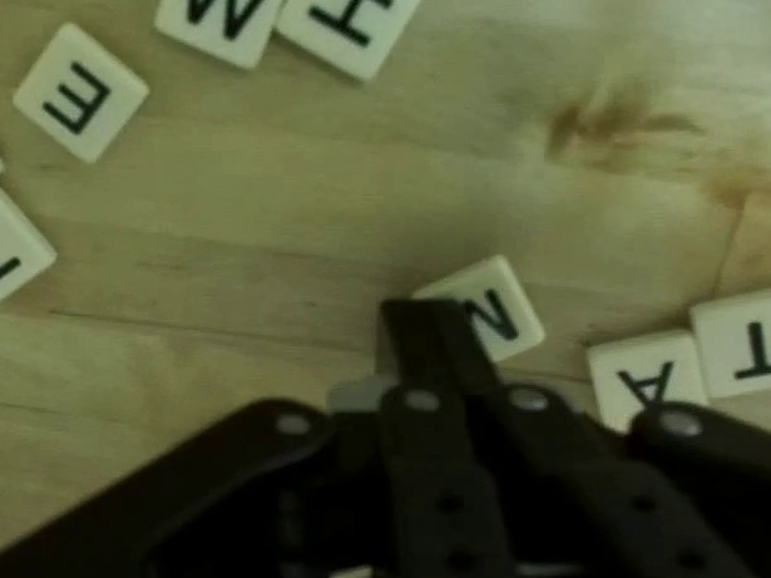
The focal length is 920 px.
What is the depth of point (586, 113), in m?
0.154
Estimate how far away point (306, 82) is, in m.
0.159
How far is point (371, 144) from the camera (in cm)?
16.2
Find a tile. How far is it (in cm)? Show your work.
Pixel: (78, 97)
Opposite edges: (38, 60), (121, 127)
Span in the image = √((121 − 38)² + (127 − 60)²) = 107 px
Real span ≈ 1.8 cm
Depth = focal length × real span / span in the image = 920 × 1.8 / 107 = 15.5 cm
